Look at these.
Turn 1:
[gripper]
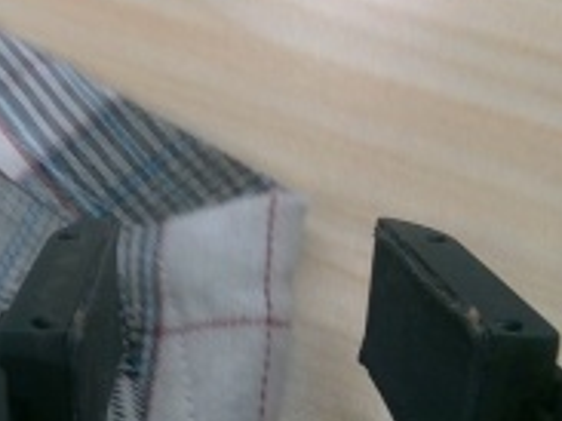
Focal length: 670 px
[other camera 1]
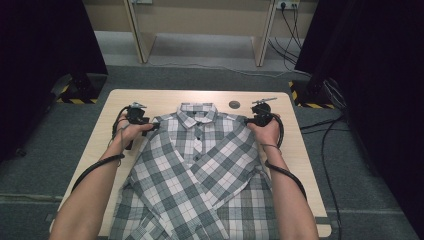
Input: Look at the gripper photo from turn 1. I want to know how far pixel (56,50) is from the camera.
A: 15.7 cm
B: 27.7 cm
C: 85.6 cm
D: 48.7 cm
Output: A
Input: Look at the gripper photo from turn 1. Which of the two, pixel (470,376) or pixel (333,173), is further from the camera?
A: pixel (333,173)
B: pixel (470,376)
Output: A
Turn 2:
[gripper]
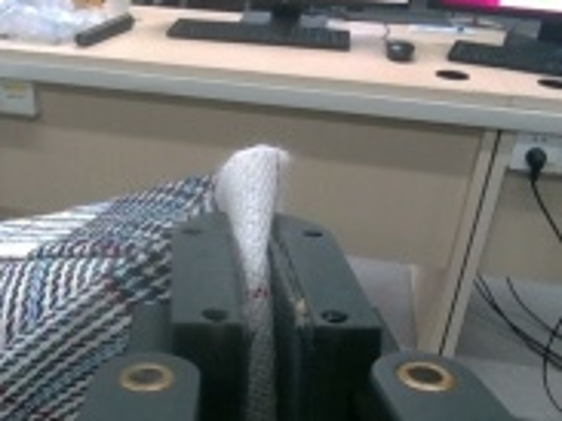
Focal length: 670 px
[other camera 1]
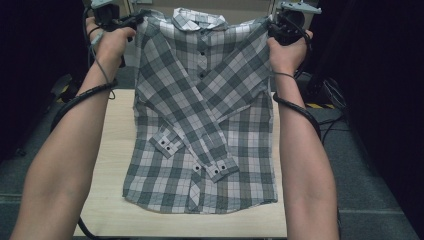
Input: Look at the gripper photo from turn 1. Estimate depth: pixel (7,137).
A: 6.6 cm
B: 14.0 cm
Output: B
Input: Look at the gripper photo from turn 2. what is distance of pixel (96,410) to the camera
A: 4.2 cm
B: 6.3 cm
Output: B
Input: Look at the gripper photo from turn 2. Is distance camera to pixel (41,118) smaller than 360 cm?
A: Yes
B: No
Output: A
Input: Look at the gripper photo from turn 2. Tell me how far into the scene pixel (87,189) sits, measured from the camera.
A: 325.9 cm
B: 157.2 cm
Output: B
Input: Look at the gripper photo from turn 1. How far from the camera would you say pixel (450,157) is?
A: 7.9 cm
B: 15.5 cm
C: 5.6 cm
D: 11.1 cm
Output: B
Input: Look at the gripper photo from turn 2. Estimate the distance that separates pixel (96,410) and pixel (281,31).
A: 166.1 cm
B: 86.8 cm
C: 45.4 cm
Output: A
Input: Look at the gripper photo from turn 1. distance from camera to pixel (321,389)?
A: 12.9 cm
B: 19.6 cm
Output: A
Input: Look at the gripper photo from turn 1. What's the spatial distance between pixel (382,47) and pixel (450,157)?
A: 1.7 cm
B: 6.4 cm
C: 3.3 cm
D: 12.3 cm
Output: C
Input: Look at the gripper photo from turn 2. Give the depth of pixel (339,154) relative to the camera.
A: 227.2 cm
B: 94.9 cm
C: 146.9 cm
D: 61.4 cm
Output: C
